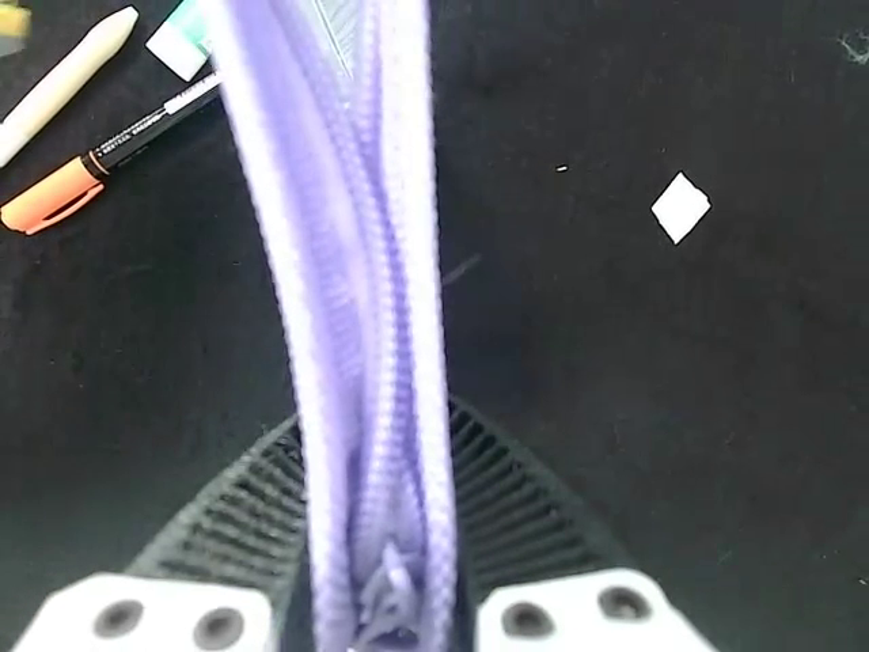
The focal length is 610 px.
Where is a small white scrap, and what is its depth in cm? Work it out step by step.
Pixel: (679, 207)
Edges: (661, 227), (697, 186)
Size in pixels = √((697 - 661)² + (227 - 186)²) = 55 px
Real size ≈ 2.4 cm
Distance = focal length × real size / size in pixels = 610 × 2.4 / 55 = 26.6 cm
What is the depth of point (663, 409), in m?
0.280
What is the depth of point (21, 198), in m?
0.250
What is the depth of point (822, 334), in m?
0.281
